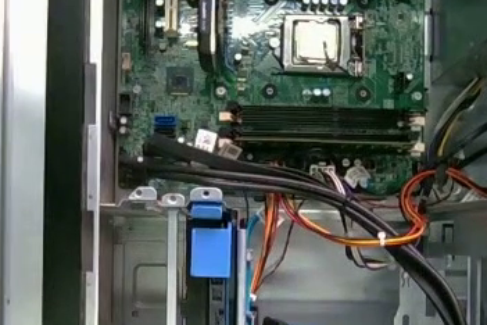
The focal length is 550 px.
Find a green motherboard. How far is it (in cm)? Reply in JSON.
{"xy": [275, 11], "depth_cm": 43.5}
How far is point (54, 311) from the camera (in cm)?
27.6
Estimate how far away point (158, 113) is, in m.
0.43
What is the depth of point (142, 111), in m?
0.43
